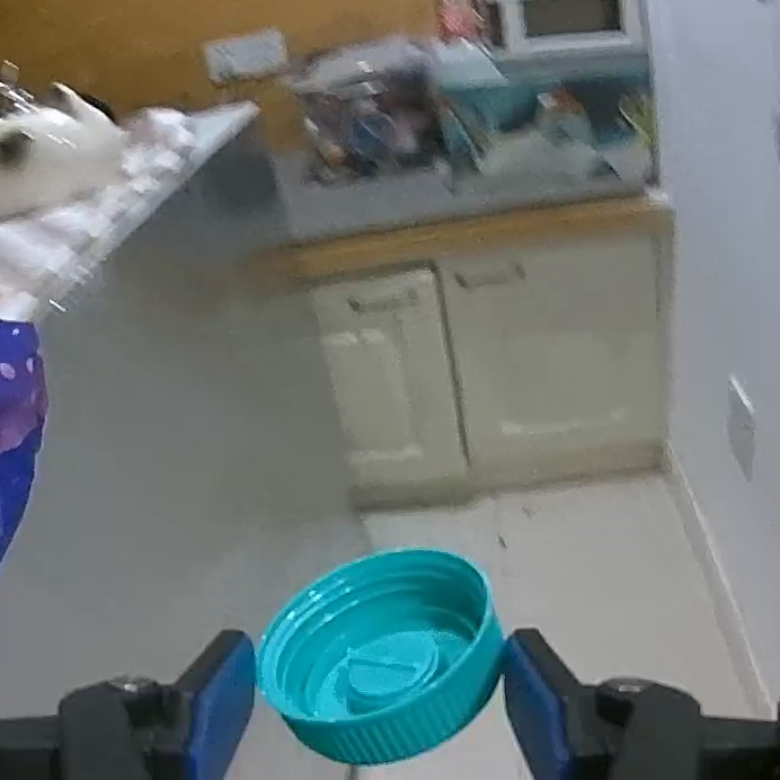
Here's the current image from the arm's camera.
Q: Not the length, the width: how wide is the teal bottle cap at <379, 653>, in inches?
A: 1.6 inches
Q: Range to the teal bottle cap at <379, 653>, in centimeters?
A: 14.9 centimeters
